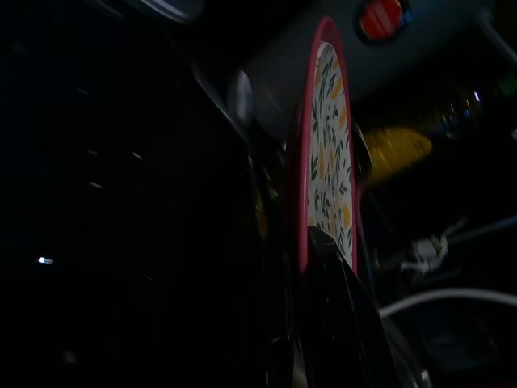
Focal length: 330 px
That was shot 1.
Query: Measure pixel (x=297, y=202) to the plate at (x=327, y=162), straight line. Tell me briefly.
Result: The direct distance between pixel (x=297, y=202) and the plate at (x=327, y=162) works out to 3.9 inches.
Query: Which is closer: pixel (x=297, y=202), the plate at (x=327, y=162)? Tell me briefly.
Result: Comparing pixel (x=297, y=202) with the plate at (x=327, y=162), the nearer to the camera is pixel (x=297, y=202).
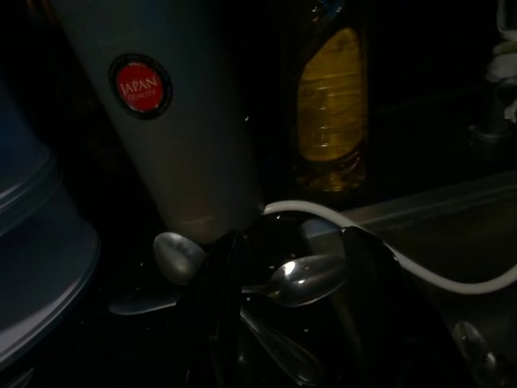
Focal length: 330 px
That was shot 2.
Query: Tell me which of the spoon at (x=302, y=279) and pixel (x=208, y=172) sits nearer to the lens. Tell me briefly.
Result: Of the spoon at (x=302, y=279) and pixel (x=208, y=172), the camera is closer to the spoon at (x=302, y=279).
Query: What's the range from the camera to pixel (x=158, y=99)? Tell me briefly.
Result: From the viewpoint of this photo, pixel (x=158, y=99) is 9.7 inches away.
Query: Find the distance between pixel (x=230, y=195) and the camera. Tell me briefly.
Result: The distance between the lens and pixel (x=230, y=195) is 12.1 inches.
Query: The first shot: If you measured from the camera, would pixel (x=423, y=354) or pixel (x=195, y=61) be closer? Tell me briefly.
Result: For pixel (x=423, y=354) versus pixel (x=195, y=61), closer to the camera is pixel (x=195, y=61).
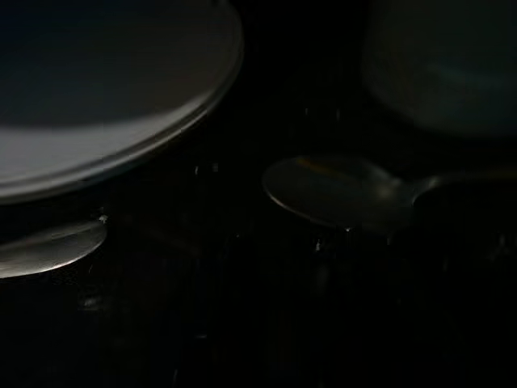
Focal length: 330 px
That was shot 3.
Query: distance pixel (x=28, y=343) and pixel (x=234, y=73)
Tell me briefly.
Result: Measured point to point, pixel (x=28, y=343) and pixel (x=234, y=73) are 5.8 inches apart.
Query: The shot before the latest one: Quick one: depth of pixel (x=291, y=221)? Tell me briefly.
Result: The z-distance from the camera to pixel (x=291, y=221) is 13.3 inches.
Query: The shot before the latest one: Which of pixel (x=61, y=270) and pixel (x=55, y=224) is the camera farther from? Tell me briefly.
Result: Of pixel (x=61, y=270) and pixel (x=55, y=224), the more distant from the viewpoint is pixel (x=55, y=224).
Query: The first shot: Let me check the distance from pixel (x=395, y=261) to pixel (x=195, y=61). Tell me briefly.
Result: Going straight from pixel (x=395, y=261) to pixel (x=195, y=61) covers 16.5 inches.
